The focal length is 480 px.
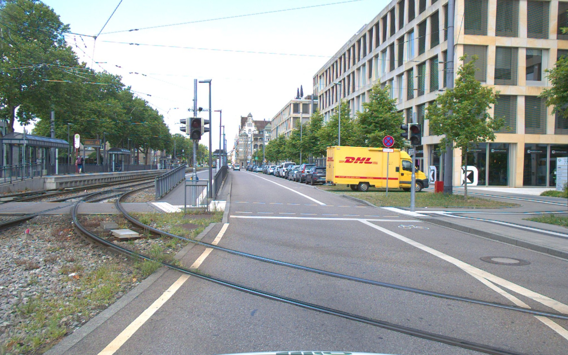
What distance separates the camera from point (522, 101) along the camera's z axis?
128 ft

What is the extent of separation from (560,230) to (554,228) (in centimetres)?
49

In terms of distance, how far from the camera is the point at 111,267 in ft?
22.0

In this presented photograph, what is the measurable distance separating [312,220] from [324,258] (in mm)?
4724

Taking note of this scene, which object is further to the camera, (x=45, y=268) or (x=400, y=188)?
(x=400, y=188)

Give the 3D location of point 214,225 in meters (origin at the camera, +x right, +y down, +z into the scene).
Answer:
(-1.67, 1.09, 10.77)

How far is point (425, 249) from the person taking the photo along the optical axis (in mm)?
8241

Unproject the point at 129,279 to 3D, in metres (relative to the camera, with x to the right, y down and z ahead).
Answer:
(-2.02, 1.26, 6.07)

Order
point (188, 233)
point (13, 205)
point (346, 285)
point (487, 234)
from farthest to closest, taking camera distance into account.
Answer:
point (13, 205), point (487, 234), point (188, 233), point (346, 285)

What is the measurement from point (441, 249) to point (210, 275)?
13.9 ft

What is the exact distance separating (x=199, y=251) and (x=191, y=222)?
376 cm

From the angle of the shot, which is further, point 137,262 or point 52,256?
point 52,256

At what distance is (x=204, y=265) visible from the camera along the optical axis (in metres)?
6.80

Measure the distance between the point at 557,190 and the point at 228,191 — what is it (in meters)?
18.3

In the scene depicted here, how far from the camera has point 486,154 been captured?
38979mm

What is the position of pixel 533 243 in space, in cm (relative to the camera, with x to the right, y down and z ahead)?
(466, 124, 911)

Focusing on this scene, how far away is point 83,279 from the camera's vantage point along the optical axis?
6213mm

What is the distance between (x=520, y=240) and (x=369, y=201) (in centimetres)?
1068

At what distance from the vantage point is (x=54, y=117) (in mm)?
67472

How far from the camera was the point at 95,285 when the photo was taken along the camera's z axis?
5.76 meters

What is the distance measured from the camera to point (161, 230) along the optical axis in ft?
34.8

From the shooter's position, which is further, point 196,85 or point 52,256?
point 196,85

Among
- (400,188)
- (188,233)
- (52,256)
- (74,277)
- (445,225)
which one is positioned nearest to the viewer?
(74,277)
